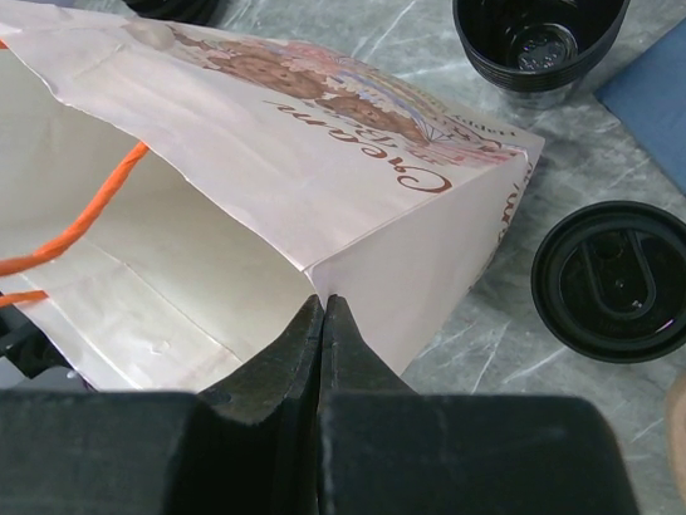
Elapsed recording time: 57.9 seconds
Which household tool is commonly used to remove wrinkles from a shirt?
A clothes iron
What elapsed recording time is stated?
57.9 seconds
What distance separates the point located at <620, 283> from the camera? Tell me briefly.
The camera is 10.2 inches from the point located at <620, 283>.
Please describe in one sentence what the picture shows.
A dark gripper is positioned at the edge of an open white paper bag with an orange cord handle, lying on a grey marbled surface near black round containers.
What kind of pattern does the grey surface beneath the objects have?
Marble-like, with pale veins
I'd like to know the distance between the paper bag located at <347, 156> and the point located at <620, 283>. Tell me briefly.
Around 6.8 inches, point to point.
Let me know the depth of pixel <19, 368>. Tell me briefly.
The camera is 15.4 inches from pixel <19, 368>.
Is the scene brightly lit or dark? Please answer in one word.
Bright
